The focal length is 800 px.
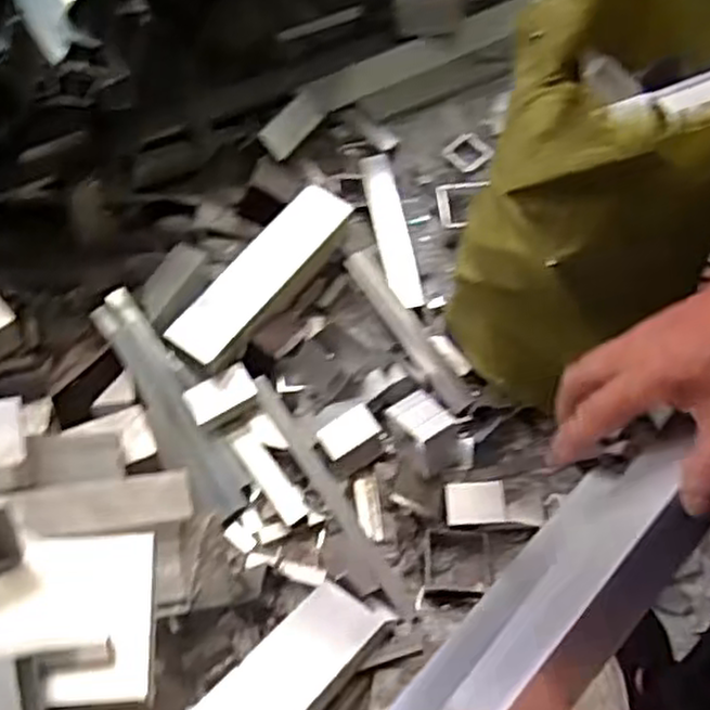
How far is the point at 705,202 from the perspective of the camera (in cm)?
106.4

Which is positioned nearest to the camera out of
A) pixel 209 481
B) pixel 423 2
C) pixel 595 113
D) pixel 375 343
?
pixel 595 113

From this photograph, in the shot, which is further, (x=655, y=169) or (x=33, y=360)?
(x=33, y=360)

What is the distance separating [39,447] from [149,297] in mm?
446

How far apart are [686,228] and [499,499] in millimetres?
532

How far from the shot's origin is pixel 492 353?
4.612 feet

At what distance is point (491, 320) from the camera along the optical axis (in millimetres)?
1344

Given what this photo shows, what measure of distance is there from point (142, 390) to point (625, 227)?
2.828ft

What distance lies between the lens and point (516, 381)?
1.421 meters

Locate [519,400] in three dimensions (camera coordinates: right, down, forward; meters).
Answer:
(0.293, 0.084, 1.467)

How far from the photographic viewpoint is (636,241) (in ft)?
3.567

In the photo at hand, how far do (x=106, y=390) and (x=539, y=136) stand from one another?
85.7 centimetres

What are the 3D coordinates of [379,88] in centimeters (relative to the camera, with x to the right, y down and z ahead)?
(5.4, -62.0, 190.6)

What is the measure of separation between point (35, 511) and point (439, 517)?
26.57 inches

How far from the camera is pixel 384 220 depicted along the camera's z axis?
1698 millimetres

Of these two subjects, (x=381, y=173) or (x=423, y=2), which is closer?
(x=381, y=173)

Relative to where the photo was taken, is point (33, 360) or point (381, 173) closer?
point (33, 360)

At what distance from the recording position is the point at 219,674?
1.183 metres

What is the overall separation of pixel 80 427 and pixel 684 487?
1116mm

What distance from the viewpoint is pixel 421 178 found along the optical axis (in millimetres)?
1784

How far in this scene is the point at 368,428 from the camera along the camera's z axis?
4.599 ft

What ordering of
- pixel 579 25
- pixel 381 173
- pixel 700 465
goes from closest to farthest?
pixel 700 465
pixel 579 25
pixel 381 173

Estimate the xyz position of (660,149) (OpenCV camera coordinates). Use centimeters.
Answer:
(35.2, -23.8, 97.3)
